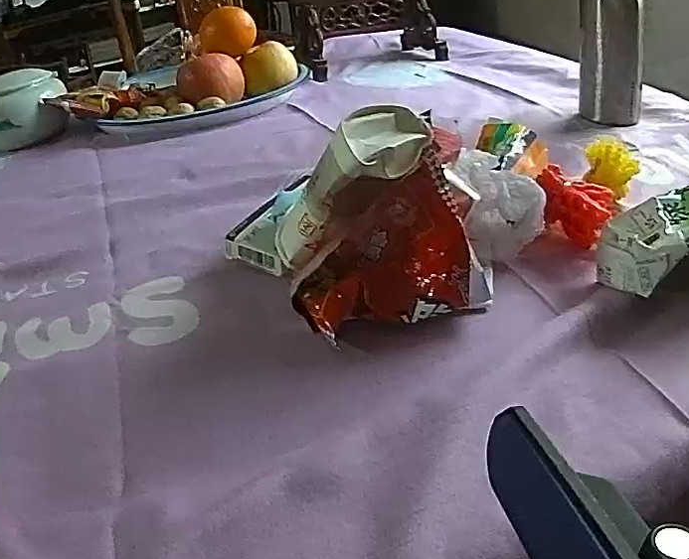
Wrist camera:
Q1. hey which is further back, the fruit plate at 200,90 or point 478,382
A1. The fruit plate at 200,90

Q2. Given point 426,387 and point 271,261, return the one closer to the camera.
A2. Point 426,387

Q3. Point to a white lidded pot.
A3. 11,110

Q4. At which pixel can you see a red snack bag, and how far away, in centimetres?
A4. 385,264, 32 cm

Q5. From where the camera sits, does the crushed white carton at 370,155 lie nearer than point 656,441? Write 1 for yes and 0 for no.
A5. 0

